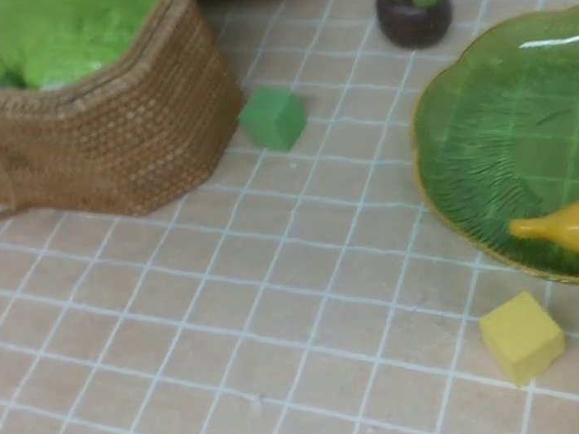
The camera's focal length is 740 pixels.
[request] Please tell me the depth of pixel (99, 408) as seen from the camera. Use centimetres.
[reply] Approximately 50.8 centimetres.
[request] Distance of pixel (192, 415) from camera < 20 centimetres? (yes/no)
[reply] no
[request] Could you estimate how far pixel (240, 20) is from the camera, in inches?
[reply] Roughly 28.3 inches.
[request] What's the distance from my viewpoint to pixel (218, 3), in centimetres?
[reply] It's 74.7 centimetres away.
